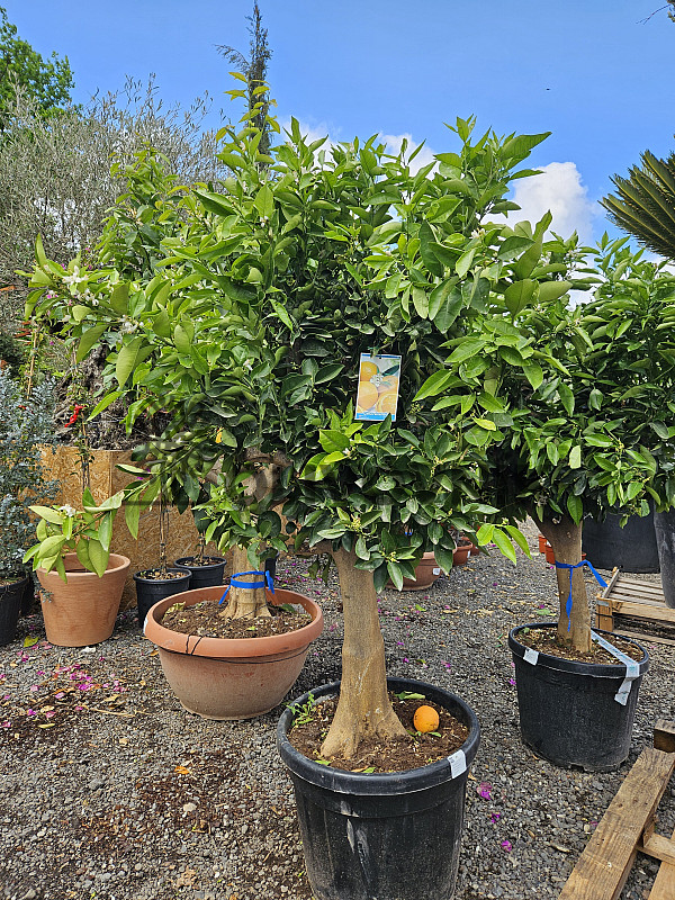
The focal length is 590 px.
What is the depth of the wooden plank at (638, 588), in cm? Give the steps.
Edges: (615, 585), (663, 593)
Actual size ~ 40.0 cm
Size in the image = sqrt((663 - 615)**2 + (593 - 585)**2) = 49 px
Distance = focal length * actual size / size in the image = 590 * 40.0 / 49 = 481.6 cm
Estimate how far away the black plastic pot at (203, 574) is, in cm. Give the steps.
Edges: (174, 565), (226, 563)
Actual size ~ 38.3 cm
Size in the image = sqrt((226 - 174)**2 + (565 - 563)**2) = 52 px
Distance = focal length * actual size / size in the image = 590 * 38.3 / 52 = 434.6 cm
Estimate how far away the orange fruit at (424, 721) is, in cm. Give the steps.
Edges: (426, 705), (426, 733)
Actual size ~ 9.3 cm
Size in the image = 733 - 705 = 28 px
Distance = focal length * actual size / size in the image = 590 * 9.3 / 28 = 196.0 cm
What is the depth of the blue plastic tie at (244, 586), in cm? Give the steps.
Edges: (219, 599), (274, 587)
Actual size ~ 28.1 cm
Size in the image = sqrt((274 - 219)**2 + (599 - 587)**2) = 56 px
Distance = focal length * actual size / size in the image = 590 * 28.1 / 56 = 296.1 cm
